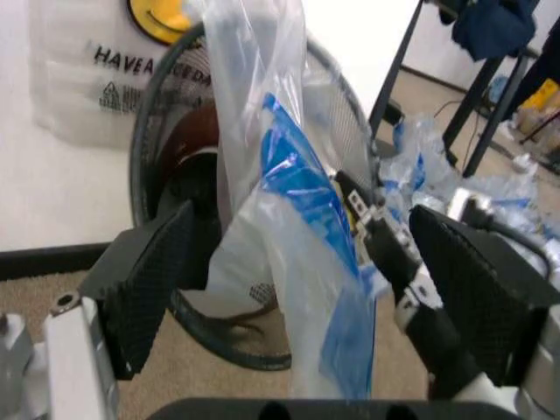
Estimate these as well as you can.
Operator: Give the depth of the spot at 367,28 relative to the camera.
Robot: Approximately 583 mm.
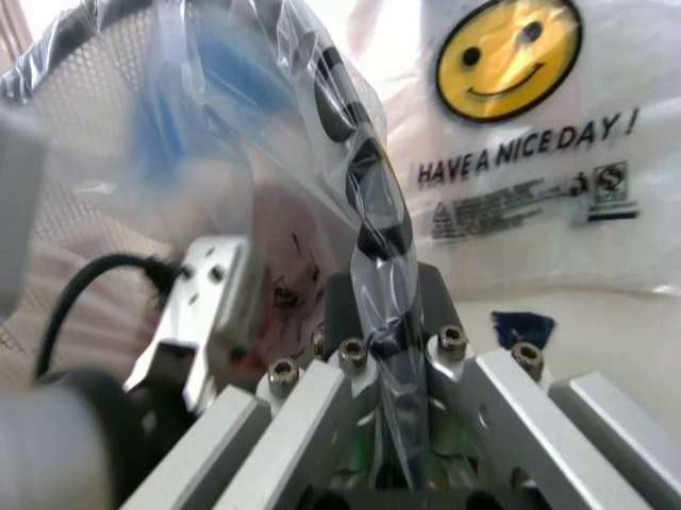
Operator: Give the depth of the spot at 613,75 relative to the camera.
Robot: Approximately 294 mm.
